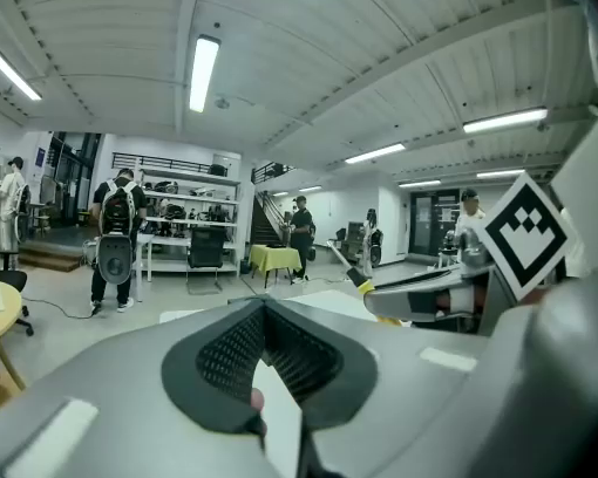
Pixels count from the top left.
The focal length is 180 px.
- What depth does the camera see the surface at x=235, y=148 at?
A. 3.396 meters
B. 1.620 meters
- A
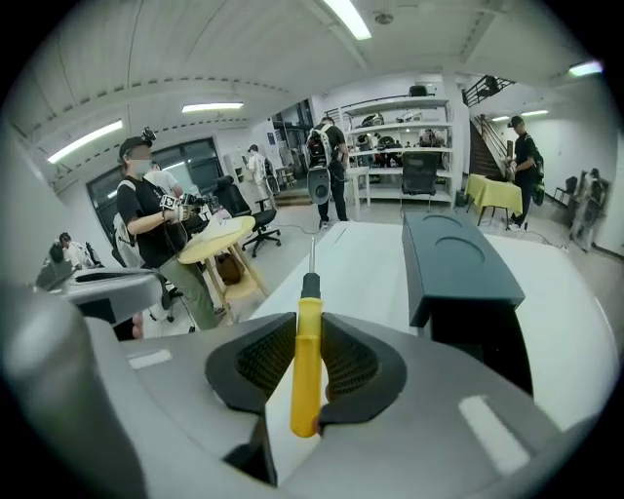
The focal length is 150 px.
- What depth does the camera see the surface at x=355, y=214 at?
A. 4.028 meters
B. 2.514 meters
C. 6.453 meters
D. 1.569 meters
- B
